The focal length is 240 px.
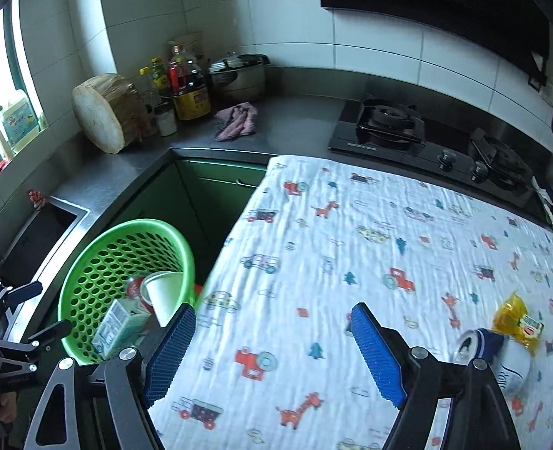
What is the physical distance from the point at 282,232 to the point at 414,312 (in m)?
0.210

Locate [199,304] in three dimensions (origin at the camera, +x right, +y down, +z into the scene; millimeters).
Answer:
(-95, 96, 269)

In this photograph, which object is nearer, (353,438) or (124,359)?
(124,359)

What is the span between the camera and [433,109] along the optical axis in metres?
0.675

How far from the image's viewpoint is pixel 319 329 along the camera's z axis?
23.9 centimetres

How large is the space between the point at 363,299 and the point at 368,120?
0.529 metres

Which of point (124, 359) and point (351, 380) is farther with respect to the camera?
point (351, 380)

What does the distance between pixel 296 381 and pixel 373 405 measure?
8.7 centimetres

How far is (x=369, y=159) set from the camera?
48.6cm

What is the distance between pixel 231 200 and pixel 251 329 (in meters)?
0.487

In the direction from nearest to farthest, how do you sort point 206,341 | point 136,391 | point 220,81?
point 136,391 < point 206,341 < point 220,81

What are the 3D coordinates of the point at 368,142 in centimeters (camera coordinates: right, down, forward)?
(22.9, -20.8, 53.7)

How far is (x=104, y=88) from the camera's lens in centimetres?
45.6

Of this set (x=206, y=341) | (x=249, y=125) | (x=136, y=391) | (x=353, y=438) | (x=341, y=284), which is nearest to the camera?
(x=136, y=391)

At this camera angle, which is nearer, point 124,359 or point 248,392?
point 124,359

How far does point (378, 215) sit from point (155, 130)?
0.727 metres

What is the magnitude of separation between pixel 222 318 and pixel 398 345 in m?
0.223

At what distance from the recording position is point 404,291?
0.844 ft

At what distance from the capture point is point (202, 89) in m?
0.663

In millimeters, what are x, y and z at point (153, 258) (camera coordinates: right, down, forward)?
(-238, 61, 413)

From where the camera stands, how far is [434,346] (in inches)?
8.00

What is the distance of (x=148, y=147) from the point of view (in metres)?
0.639

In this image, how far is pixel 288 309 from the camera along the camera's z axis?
0.848 feet
